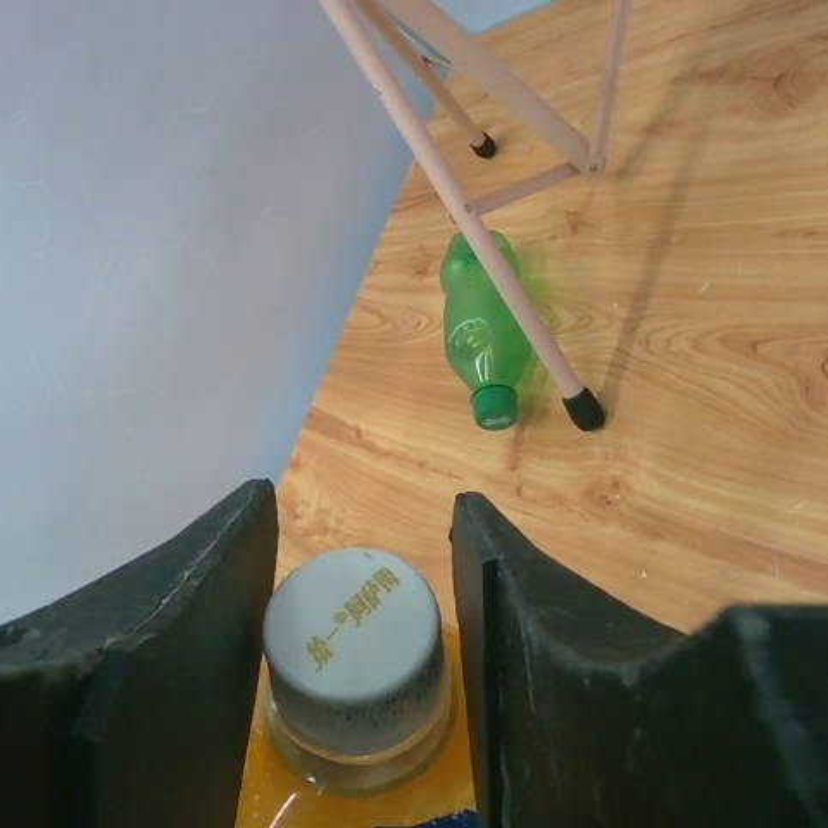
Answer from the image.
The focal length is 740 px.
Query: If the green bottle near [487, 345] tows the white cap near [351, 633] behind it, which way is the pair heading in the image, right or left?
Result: right
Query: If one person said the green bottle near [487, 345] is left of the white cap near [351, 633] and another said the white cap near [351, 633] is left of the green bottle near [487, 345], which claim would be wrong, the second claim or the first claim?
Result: the first claim
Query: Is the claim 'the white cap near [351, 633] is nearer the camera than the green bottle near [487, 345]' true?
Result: yes
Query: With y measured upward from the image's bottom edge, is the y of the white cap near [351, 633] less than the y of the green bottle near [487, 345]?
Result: yes
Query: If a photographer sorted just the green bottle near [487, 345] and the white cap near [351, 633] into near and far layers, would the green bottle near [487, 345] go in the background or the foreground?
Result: the background
